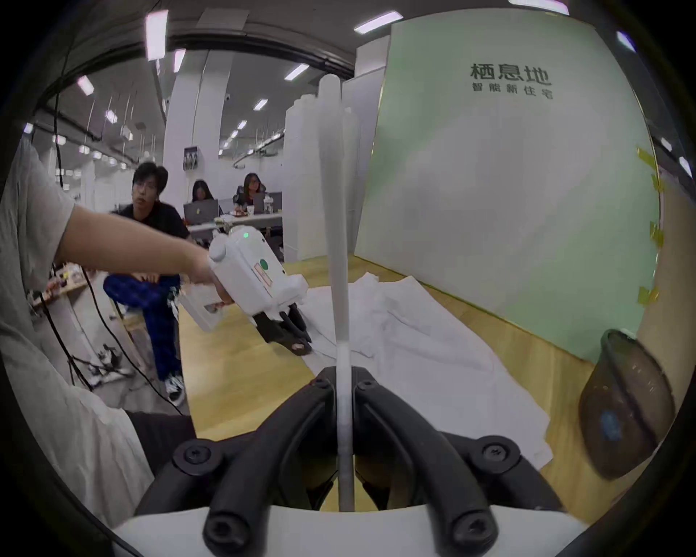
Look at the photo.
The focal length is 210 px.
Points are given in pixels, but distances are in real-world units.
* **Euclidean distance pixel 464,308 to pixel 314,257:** 24.4 inches
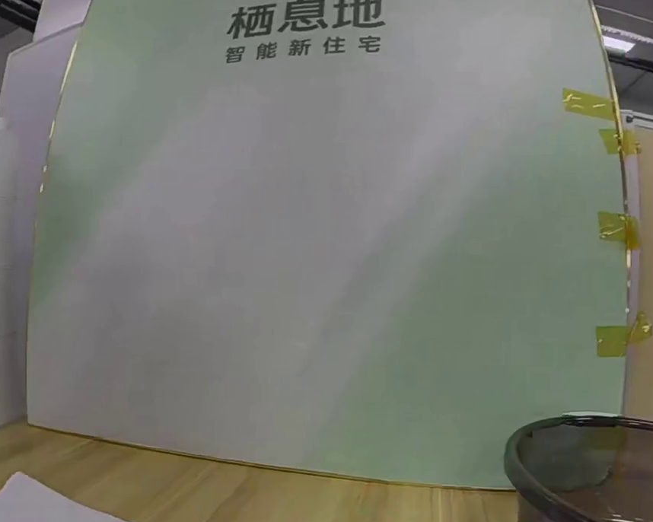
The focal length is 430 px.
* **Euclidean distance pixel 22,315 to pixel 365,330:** 25.5 inches
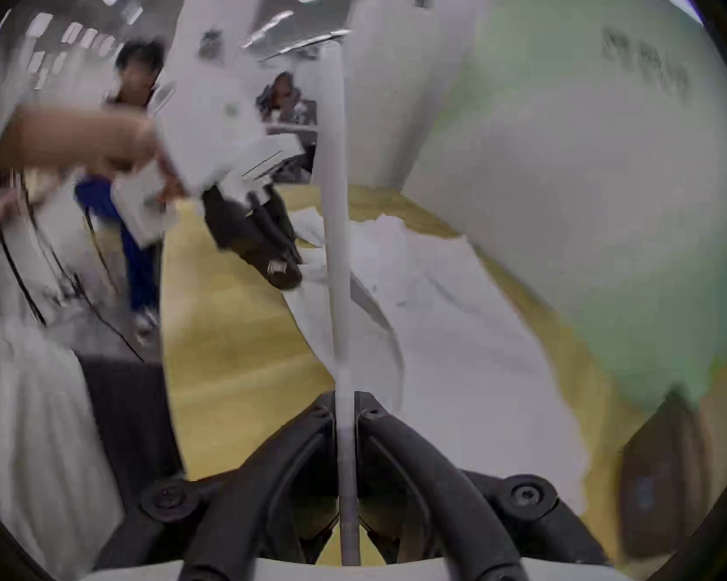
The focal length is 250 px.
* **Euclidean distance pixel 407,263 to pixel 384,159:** 20.8 inches
